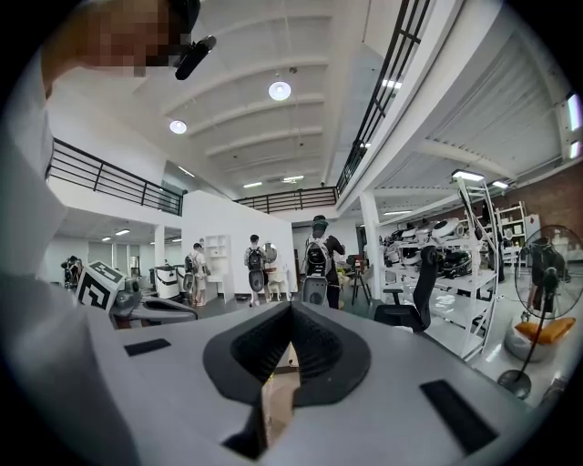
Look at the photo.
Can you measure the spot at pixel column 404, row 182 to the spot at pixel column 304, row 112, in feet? Roughly 13.8 ft.
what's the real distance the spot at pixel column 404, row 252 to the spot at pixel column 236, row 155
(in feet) Roughly 24.6 ft.
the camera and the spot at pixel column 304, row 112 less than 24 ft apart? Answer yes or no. Yes.
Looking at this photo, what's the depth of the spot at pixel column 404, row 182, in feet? Roughly 9.3 ft.
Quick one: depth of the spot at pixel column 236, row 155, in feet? Roughly 19.4 ft.
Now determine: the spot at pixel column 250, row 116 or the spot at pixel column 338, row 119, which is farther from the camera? The spot at pixel column 250, row 116.
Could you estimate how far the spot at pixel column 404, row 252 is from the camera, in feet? Roughly 8.0 ft.
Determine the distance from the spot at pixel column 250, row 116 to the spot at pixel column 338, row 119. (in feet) Roughly 10.4 ft.
